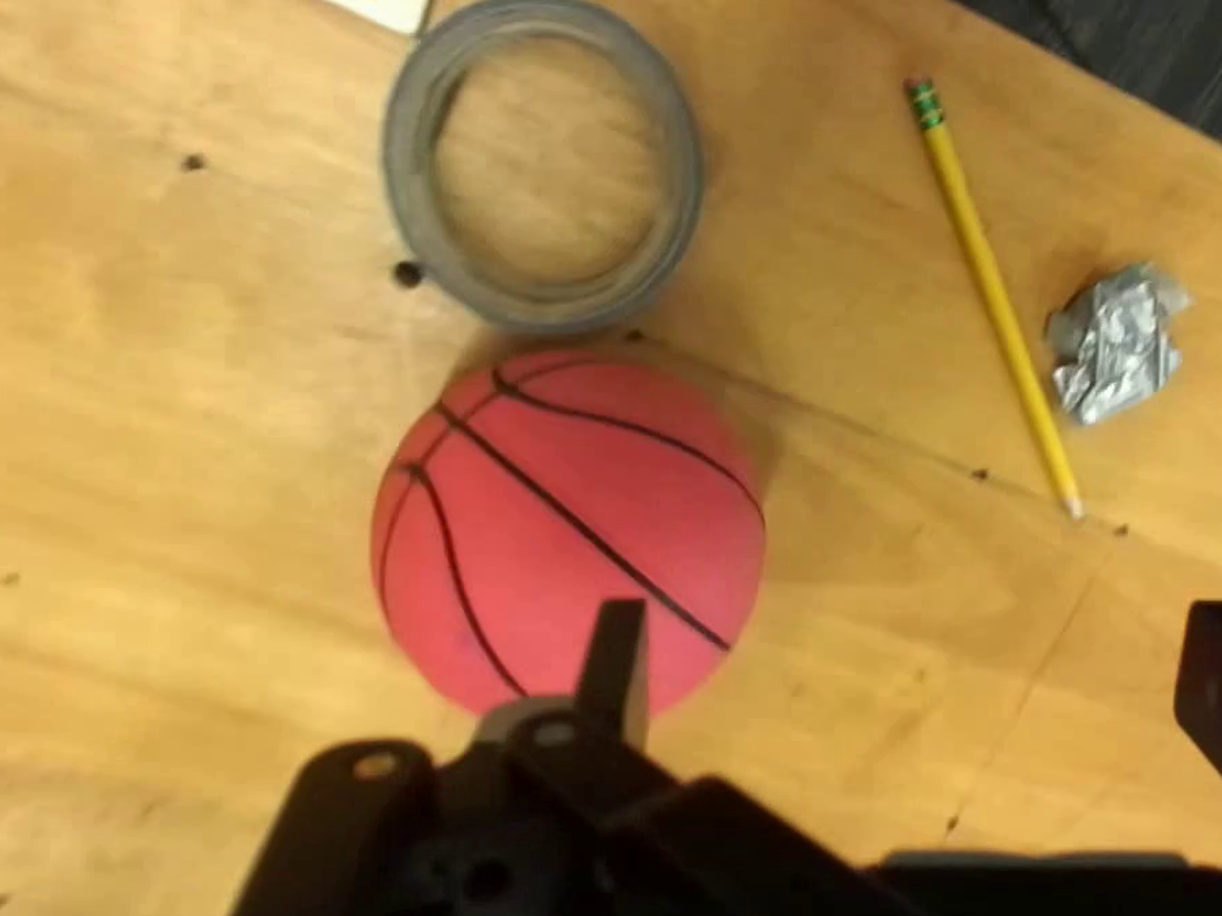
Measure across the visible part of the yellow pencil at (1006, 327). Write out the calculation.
Actual size ≈ 17.7 cm
Endpoints: (916, 79), (1075, 517)
Size in the image = √((1075 - 916)² + (517 - 79)²) = 466 px
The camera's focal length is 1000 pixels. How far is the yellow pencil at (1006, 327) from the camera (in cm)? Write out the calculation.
Depth = focal length · actual size / size in the image = 1000 · 17.7 / 466 = 38.0 cm
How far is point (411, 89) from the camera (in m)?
0.269
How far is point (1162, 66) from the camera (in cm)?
122.5
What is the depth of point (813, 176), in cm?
34.1
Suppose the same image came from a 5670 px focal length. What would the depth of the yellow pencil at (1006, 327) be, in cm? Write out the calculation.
Depth = focal length · actual size / size in the image = 5670 · 17.7 / 466 = 215.4 cm
